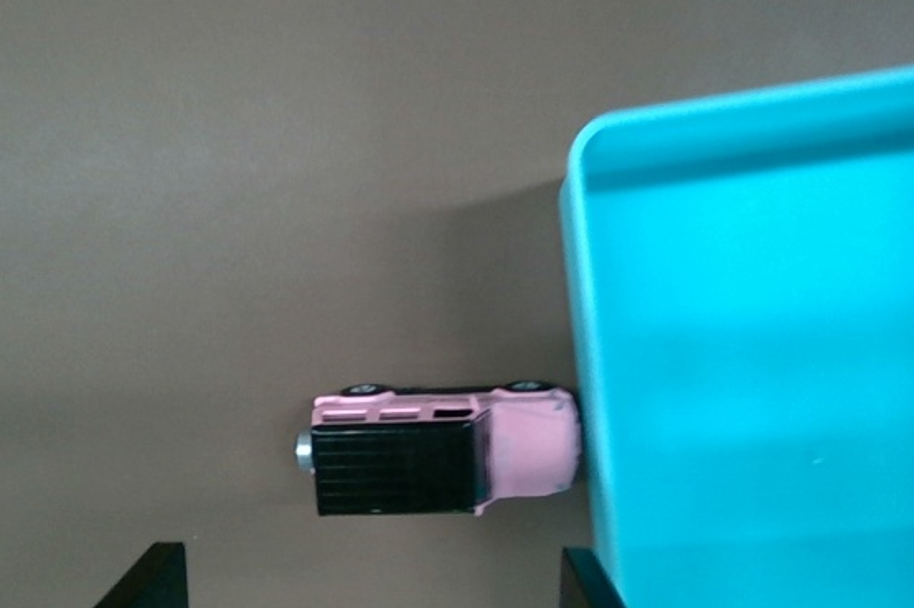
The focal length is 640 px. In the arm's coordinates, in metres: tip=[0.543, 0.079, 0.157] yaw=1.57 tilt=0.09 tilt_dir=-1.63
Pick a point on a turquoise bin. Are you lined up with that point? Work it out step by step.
Turquoise bin: pixel (756, 233)
Where the gripper would land: (415, 440)
Offset right in the image ≈ 0.160 m
Offset up in the image ≈ 0.086 m
Image right, in the arm's axes = (cos(yaw), sin(yaw)) = (cos(1.57), sin(1.57)) = (0.001, 1.000)
Image up, in the arm's axes = (-sin(yaw), cos(yaw)) = (-1.000, 0.001)
Move = offset right * image right + offset up * image up = 0.160 * (0.001, 1.000) + 0.086 * (-1.000, 0.001) = (-0.086, 0.160) m
New position = tip + move = (0.543, 0.079) + (-0.086, 0.160) = (0.457, 0.239) m
Distance to move = sqrt((-0.086)^2 + 0.160^2) = 0.182 m
Lined up (within 0.02 m)? 0.182 >= 0.02, so no
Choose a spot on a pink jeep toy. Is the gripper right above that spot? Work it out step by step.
Pink jeep toy: pixel (381, 448)
Where the gripper would land: (415, 440)
Offset right in the image ≈ -0.014 m
Offset up in the image ≈ -0.003 m
Image right, in the arm's axes = (cos(yaw), sin(yaw)) = (cos(1.57), sin(1.57)) = (0.001, 1.000)
Image up, in the arm's axes = (-sin(yaw), cos(yaw)) = (-1.000, 0.001)
Move = offset right * image right + offset up * image up = -0.014 * (0.001, 1.000) + (-0.003) * (-1.000, 0.001) = (0.003, -0.014) m
New position = tip + move = (0.543, 0.079) + (0.003, -0.014) = (0.546, 0.065) m
Distance to move = sqrt(0.003^2 + (-0.014)^2) = 0.014 m
Lined up (within 0.02 m)? 0.014 < 0.02, so yes
